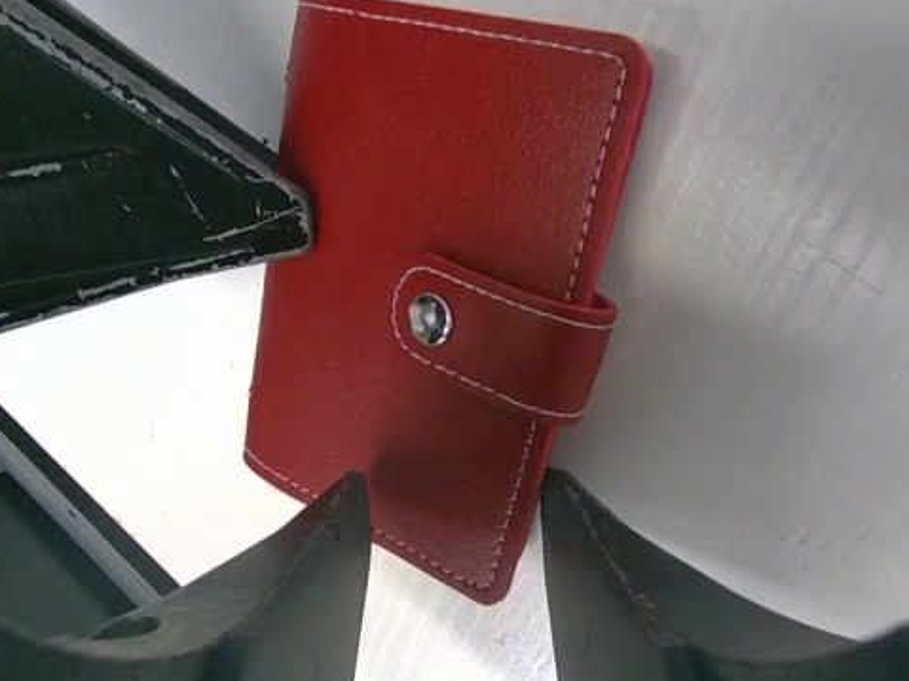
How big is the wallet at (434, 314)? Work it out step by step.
Real size ≈ 10.4 cm
Edges: (399, 555), (478, 16)
Size in pixels = √((478 - 399)² + (555 - 16)²) = 545 px
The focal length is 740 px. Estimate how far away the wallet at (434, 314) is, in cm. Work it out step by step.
Depth = focal length · real size / size in pixels = 740 · 10.4 / 545 = 14.1 cm
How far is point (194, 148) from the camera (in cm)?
13.2
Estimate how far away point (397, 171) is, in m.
0.14
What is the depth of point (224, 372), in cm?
19.9
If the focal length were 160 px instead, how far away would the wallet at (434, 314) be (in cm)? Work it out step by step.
Depth = focal length · real size / size in pixels = 160 · 10.4 / 545 = 3.1 cm
